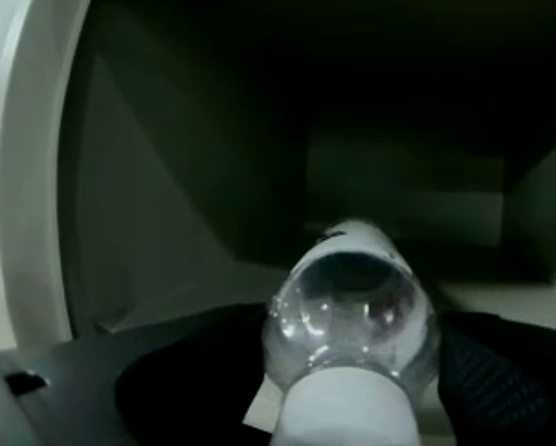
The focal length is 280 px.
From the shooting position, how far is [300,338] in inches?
3.44

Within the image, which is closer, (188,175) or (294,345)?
(294,345)

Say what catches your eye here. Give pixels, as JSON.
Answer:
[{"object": "clear plastic bottle", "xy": [345, 305]}, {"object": "open locker", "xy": [404, 74]}]

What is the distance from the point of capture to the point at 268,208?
14.09 inches

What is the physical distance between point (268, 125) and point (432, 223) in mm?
283

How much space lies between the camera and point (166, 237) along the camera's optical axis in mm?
214

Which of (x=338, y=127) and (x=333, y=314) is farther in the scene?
(x=338, y=127)

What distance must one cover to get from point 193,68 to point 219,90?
3.7cm

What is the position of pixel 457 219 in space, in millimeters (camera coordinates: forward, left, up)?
(363, -270, -2)

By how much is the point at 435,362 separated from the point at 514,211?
1.095 feet

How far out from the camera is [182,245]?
23.1cm

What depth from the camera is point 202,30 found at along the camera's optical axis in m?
0.197

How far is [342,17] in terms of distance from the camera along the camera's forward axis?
194mm

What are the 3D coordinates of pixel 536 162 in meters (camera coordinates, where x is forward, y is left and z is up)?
(0.219, -0.287, 0.059)

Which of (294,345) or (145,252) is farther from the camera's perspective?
(145,252)

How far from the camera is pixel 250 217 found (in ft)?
1.052

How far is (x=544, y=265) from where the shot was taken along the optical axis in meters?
0.204

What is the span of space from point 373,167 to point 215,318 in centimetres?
38.7
